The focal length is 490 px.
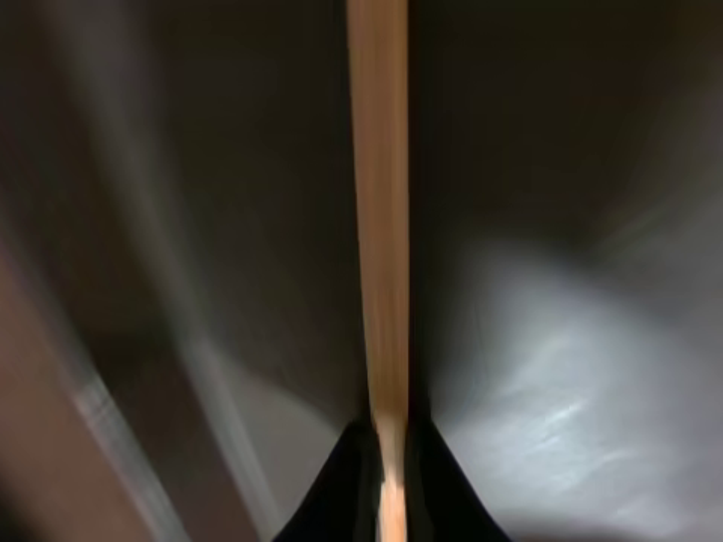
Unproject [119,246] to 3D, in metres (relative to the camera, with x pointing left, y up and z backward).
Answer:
(0.042, 0.004, -0.086)

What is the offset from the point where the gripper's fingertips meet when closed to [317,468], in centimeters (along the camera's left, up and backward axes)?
(1.2, -0.7, -0.7)

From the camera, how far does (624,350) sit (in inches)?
3.09

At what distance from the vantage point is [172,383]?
9.9cm

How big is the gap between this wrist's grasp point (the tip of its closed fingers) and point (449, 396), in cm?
1.9

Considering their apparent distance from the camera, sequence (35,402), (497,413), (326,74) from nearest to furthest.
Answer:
(326,74) → (497,413) → (35,402)

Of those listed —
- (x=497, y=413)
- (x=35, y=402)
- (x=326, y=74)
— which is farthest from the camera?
(x=35, y=402)

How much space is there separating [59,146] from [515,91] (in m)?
0.07

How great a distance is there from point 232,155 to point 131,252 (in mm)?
28

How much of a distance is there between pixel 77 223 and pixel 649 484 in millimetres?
115

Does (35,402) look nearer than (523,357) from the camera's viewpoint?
No

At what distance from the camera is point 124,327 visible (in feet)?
0.31

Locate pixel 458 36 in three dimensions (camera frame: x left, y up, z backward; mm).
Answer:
(-12, 30, -61)

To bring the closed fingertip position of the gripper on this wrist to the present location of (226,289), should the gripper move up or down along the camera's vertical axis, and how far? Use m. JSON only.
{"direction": "up", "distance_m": 0.031}

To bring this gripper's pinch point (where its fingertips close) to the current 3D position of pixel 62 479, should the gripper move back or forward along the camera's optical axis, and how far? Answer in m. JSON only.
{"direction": "forward", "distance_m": 0.027}

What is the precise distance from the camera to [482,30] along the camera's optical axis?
2.40 inches

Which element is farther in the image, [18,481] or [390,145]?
[18,481]

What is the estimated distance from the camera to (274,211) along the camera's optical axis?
77 mm

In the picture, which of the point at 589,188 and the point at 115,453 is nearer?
the point at 589,188

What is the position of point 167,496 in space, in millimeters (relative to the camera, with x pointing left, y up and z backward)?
(46, -54, -117)

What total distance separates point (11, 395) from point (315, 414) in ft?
0.23

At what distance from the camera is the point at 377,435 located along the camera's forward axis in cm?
9.2

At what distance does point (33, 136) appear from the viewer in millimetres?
78

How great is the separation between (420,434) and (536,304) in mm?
29

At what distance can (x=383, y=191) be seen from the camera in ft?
0.24

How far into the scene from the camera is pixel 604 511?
3.75 inches
